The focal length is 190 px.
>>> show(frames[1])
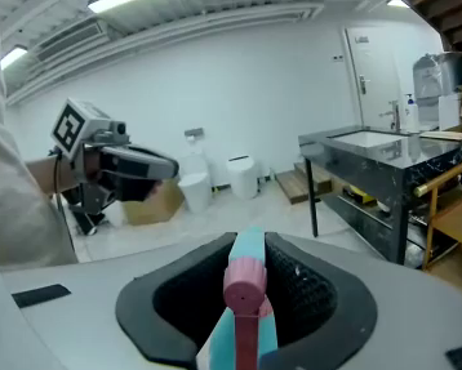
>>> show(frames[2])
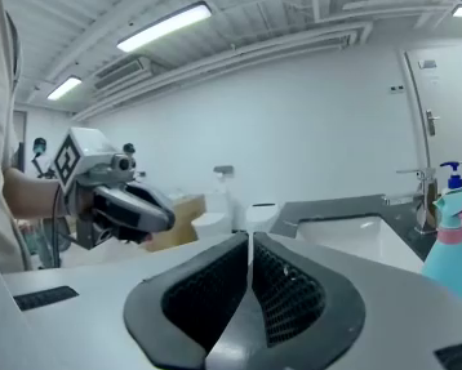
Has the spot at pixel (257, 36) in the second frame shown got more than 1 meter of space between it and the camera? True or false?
True.
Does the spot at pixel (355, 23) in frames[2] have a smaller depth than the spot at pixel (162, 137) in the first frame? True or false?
True.
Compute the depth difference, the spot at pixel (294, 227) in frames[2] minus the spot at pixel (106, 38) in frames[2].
About -1.21 meters.
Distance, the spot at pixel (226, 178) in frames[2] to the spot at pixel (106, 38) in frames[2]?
About 2.58 meters.
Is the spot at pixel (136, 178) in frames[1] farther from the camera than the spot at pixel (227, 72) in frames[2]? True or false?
False.
